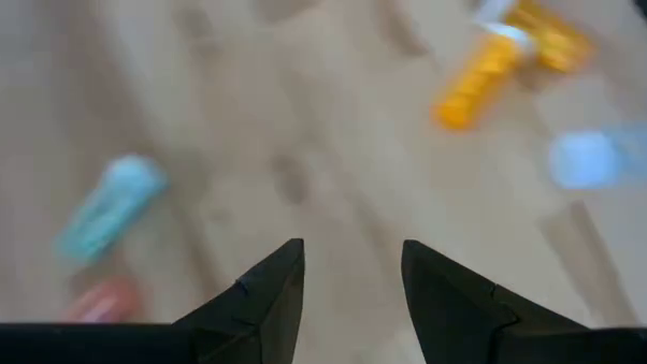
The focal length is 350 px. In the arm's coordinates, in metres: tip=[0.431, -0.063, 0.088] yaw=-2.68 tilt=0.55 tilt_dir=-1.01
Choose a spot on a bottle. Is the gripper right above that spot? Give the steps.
Bottle: at (505, 52)
Going straight down, the gripper lands at: (356, 261)
Offset right in the picture ≈ 0.090 m
Offset up in the picture ≈ 0.120 m
Picture right, in the arm's axes = (cos(yaw), sin(yaw)) = (cos(-2.68), sin(-2.68)) = (-0.895, -0.445)
Picture up, in the arm's axes = (-sin(yaw), cos(yaw)) = (0.445, -0.895)
Move = offset right * picture right + offset up * picture up = 0.090 * (-0.895, -0.445) + 0.120 * (0.445, -0.895) = (-0.027, -0.147) m
Target = tip + move = (0.431, -0.063) + (-0.027, -0.147) = (0.404, -0.210) m
Length of the move = sqrt((-0.027)^2 + (-0.147)^2) = 0.149 m
Lined up (within 0.02 m)? 0.149 >= 0.02, so no
